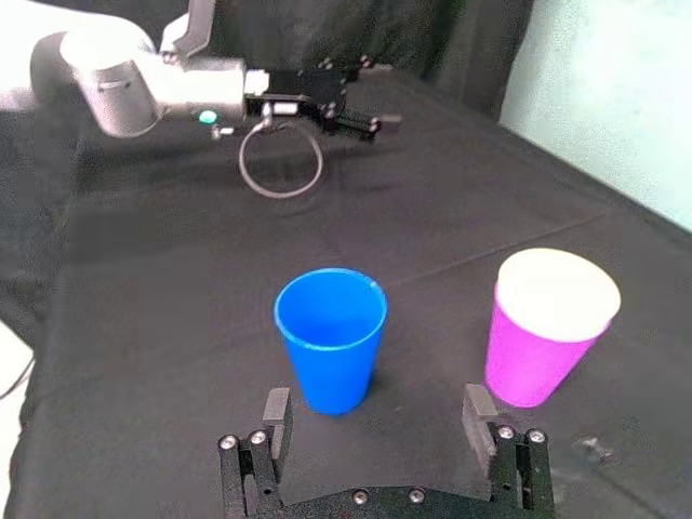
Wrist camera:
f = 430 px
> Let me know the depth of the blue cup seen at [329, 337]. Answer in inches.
That's 11.7 inches.
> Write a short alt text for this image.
Two colourful cups and a robot arm on black cloth
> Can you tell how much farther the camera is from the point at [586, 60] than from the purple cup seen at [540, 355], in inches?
The point at [586, 60] is 21.3 inches farther back.
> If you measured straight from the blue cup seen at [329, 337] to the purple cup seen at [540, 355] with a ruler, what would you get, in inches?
Around 5.3 inches.
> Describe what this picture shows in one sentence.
A blue cup and a purple cup with a pale inside stand on a black cloth-covered surface, with a black gripper in the foreground and a white and silver robot arm behind.
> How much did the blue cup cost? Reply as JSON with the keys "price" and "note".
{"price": null, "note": "The photo doesn't show what the cup cost."}
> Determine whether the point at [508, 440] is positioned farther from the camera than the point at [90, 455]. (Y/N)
N
